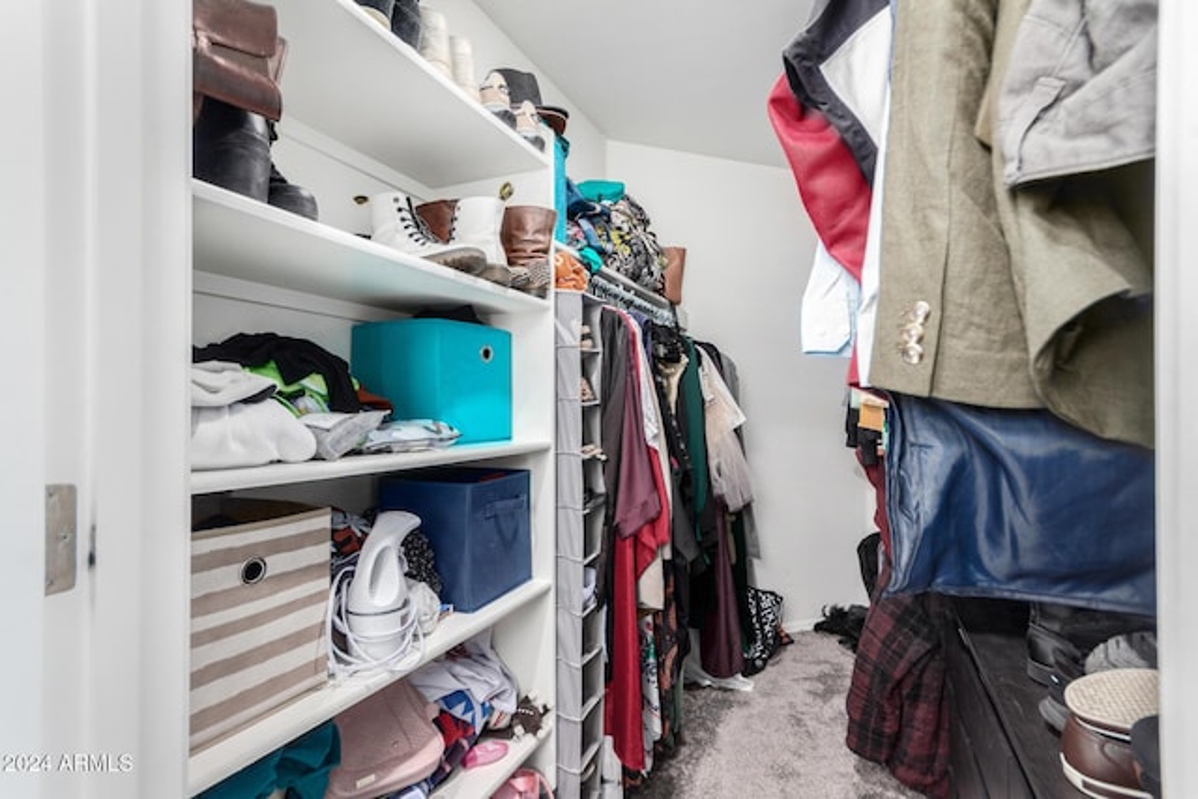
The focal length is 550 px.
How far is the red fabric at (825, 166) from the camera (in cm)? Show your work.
Edge pixels: (777, 78), (863, 264)
Real span ≈ 24.5 cm
Span in the image = √((863 - 777)² + (264 - 78)²) = 205 px
Distance from the camera = focal length × real span / span in the image = 550 × 24.5 / 205 = 65.7 cm
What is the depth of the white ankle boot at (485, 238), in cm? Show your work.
Edge pixels: (485, 196), (493, 282)
Real span ≈ 18.4 cm
Span in the image = √((493 - 485)² + (282 - 196)²) = 86 px
Distance from the camera = focal length × real span / span in the image = 550 × 18.4 / 86 = 117.7 cm
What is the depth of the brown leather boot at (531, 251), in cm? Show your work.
Edge pixels: (530, 205), (523, 292)
Real span ≈ 20.7 cm
Span in the image = √((530 - 523)² + (292 - 205)²) = 87 px
Distance from the camera = focal length × real span / span in the image = 550 × 20.7 / 87 = 130.9 cm
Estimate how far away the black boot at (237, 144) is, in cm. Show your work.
Edge pixels: (204, 100), (265, 202)
Real span ≈ 14.9 cm
Span in the image = √((265 - 204)² + (202 - 100)²) = 119 px
Distance from the camera = focal length × real span / span in the image = 550 × 14.9 / 119 = 68.9 cm
